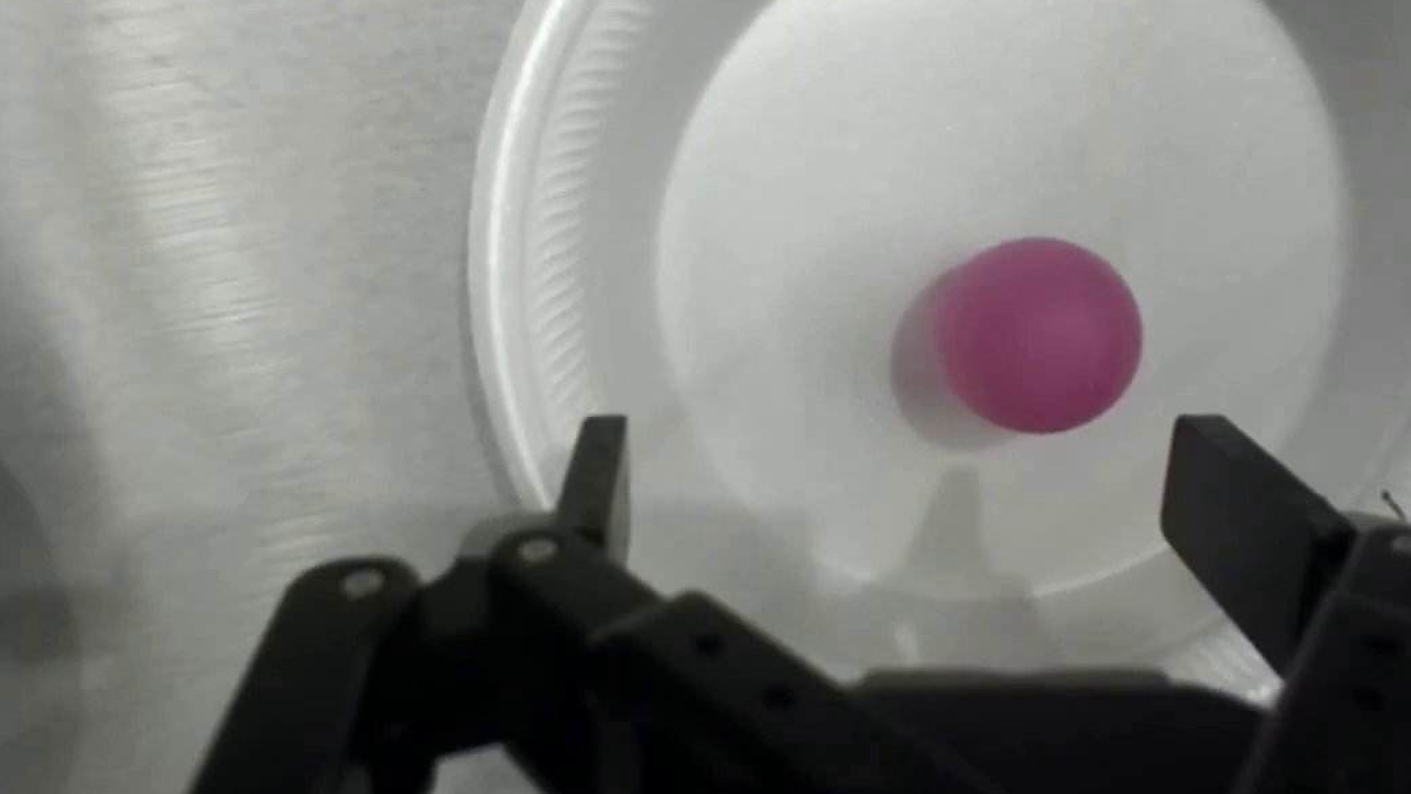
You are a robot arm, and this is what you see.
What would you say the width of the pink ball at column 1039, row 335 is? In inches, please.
It measures about 1.5 inches.

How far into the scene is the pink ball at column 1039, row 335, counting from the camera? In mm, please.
180 millimetres, roughly.

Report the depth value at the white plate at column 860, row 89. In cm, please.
It's 20.5 centimetres away.

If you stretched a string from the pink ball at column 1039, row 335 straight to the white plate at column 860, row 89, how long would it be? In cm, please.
6.3 centimetres

